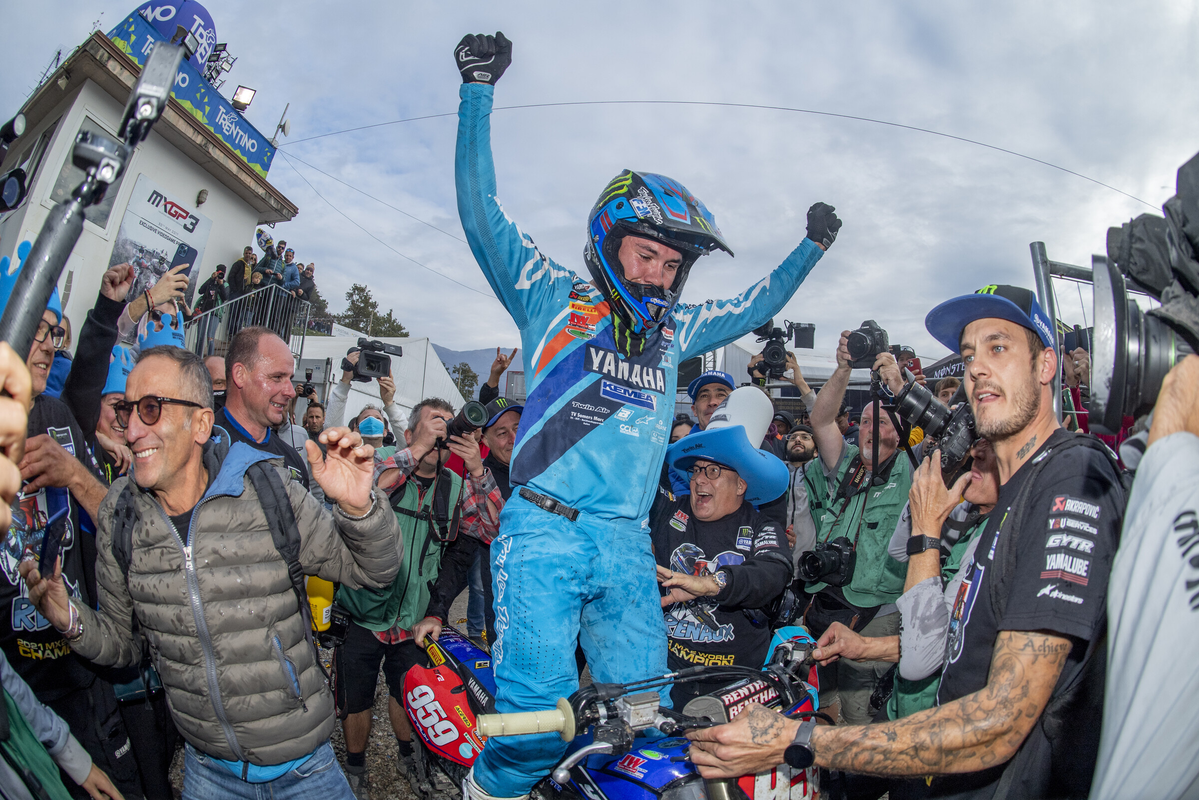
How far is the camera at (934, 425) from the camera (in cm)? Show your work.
Edge pixels: (905, 376), (968, 470)
True size ≈ 25.3 cm
Size in pixels = √((968 − 905)² + (470 − 376)²) = 113 px
Focal length ≈ 530 px
Distance from the camera = focal length × true size / size in pixels = 530 × 25.3 / 113 = 118.7 cm
